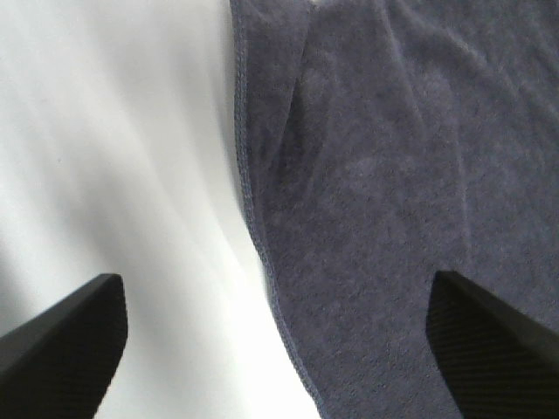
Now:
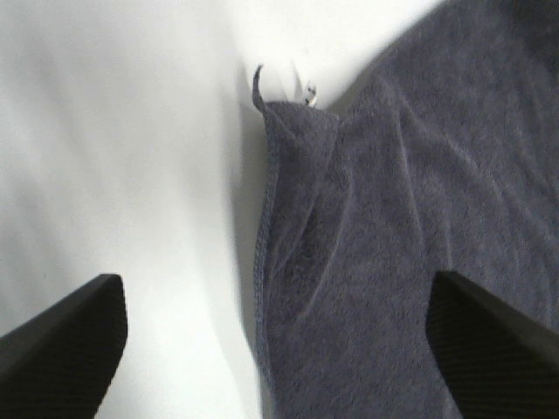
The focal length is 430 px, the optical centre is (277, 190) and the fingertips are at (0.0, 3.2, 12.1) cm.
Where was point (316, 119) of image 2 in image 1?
[287, 1]
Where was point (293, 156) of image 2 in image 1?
[261, 34]
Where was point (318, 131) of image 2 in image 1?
[288, 11]
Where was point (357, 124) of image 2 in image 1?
[334, 7]
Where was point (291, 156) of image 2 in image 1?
[259, 34]
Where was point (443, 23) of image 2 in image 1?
out of view
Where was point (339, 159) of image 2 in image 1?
[318, 45]
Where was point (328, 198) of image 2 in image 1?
[312, 87]
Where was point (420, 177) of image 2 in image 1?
[420, 73]
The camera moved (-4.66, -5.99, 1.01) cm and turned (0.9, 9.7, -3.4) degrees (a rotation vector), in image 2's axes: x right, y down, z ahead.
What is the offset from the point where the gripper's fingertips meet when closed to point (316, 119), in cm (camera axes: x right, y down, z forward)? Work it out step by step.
Same point in image 1: (287, 1)
Lens distortion: small
With the camera's turn undone = (287, 1) rotated by (-0.9, -9.7, 3.4) degrees = (225, 6)
Parallax in y = 6 - 119 = -113 px
Pixels from centre = 6 - 190 = -184 px
Depth = (focal length * move down - pixels from centre * move ahead) / parallax = (430 * (-5.99) - (-184) * 1.01) / (-113) = (-2575.7 - (-185.84)) / (-113) = -2389.86 / (-113) = 21.1 cm
Right of the camera = (x - centre x) * depth / focal length = (316 - 277) * 21.1 / 430 = 1.9 cm
Down from the camera = (y - centre y) * depth / focal length = (119 - 190) * 21.1 / 430 = -3.5 cm
From the fingertips = (right, down, depth) - fingertips = (1.9, -3.5, 21.1) - (0.0, 3.2, 12.1) = (1.9, -6.7, 9.0) cm
Between the fingers? no
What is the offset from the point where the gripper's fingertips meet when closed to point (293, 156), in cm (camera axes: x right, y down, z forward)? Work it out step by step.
Same point in image 1: (261, 34)
Lens distortion: small
With the camera's turn undone = (261, 34) rotated by (-0.9, -9.7, 3.4) degrees = (197, 36)
Parallax in y = 36 - 156 = -120 px
Pixels from centre = 36 - 190 = -154 px
Depth = (focal length * move down - pixels from centre * move ahead) / parallax = (430 * (-5.99) - (-154) * 1.01) / (-120) = (-2575.7 - (-155.54)) / (-120) = -2420.16 / (-120) = 20.2 cm
Right of the camera = (x - centre x) * depth / focal length = (293 - 277) * 20.2 / 430 = 0.8 cm
Down from the camera = (y - centre y) * depth / focal length = (156 - 190) * 20.2 / 430 = -1.6 cm
From the fingertips = (right, down, depth) - fingertips = (0.8, -1.6, 20.2) - (0.0, 3.2, 12.1) = (0.8, -4.8, 8.1) cm
Between the fingers? no
